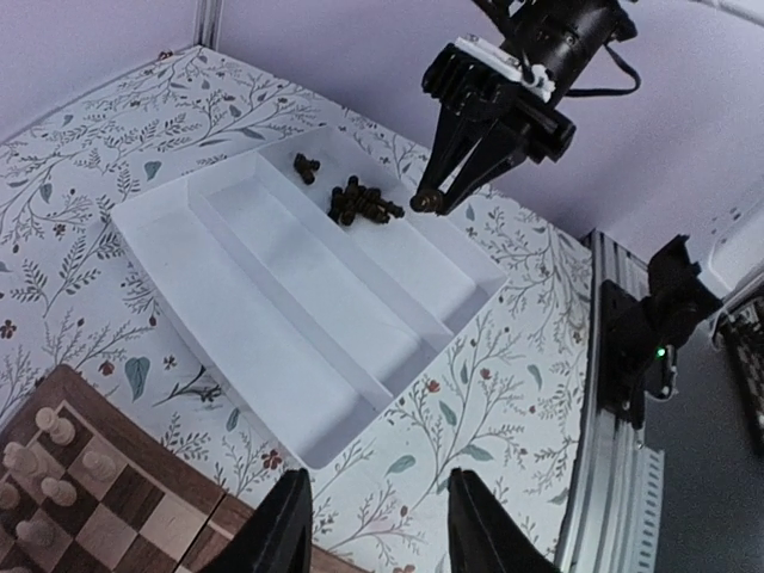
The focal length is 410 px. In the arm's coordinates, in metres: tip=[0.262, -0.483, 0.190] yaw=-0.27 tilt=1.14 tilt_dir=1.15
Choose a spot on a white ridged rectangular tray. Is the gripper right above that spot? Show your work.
White ridged rectangular tray: pixel (314, 316)
Where the gripper would land: (291, 526)
Gap right in the picture ≈ 0.000 m
Gap up in the picture ≈ 0.150 m
Picture right, in the arm's axes = (cos(yaw), sin(yaw)) = (cos(-0.27), sin(-0.27)) = (0.964, -0.267)
Picture up, in the arm's axes = (-sin(yaw), cos(yaw)) = (0.267, 0.964)
Move = gap right × picture right + gap up × picture up = 0.000 × (0.964, -0.267) + 0.150 × (0.267, 0.964) = (0.040, 0.145) m
New position = tip + move = (0.262, -0.483) + (0.040, 0.145) = (0.302, -0.338) m
Distance to move = √(0.040² + 0.145²) = 0.150 m
Lined up (within 0.02 m)? 0.150 ≥ 0.02, so no
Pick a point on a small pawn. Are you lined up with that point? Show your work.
Small pawn: pixel (62, 432)
Where the gripper would land: (291, 526)
Gap right in the picture ≈ -0.151 m
Gap up in the picture ≈ 0.024 m
Picture right, in the arm's axes = (cos(yaw), sin(yaw)) = (cos(-0.27), sin(-0.27)) = (0.964, -0.267)
Picture up, in the arm's axes = (-sin(yaw), cos(yaw)) = (0.267, 0.964)
Move = gap right × picture right + gap up × picture up = -0.151 × (0.964, -0.267) + 0.024 × (0.267, 0.964) = (-0.139, 0.063) m
New position = tip + move = (0.262, -0.483) + (-0.139, 0.063) = (0.123, -0.420) m
Distance to move = √((-0.139)² + 0.063²) = 0.153 m
Lined up (within 0.02 m)? 0.153 ≥ 0.02, so no
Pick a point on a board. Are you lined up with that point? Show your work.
Board: pixel (160, 518)
Where the gripper would land: (291, 526)
Gap right in the picture ≈ -0.081 m
Gap up in the picture ≈ -0.010 m
Picture right, in the arm's axes = (cos(yaw), sin(yaw)) = (cos(-0.27), sin(-0.27)) = (0.964, -0.267)
Picture up, in the arm's axes = (-sin(yaw), cos(yaw)) = (0.267, 0.964)
Move = gap right × picture right + gap up × picture up = -0.081 × (0.964, -0.267) + (-0.010) × (0.267, 0.964) = (-0.081, 0.012) m
New position = tip + move = (0.262, -0.483) + (-0.081, 0.012) = (0.181, -0.471) m
Distance to move = √((-0.081)² + 0.012²) = 0.082 m
Lined up (within 0.02 m)? 0.082 ≥ 0.02, so no
